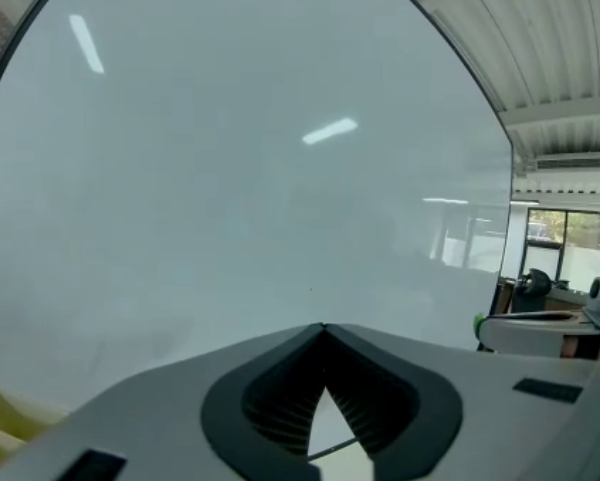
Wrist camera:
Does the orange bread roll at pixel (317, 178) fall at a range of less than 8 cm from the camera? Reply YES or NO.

orange bread roll not visible

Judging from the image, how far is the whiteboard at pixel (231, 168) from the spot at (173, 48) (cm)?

12.4 cm

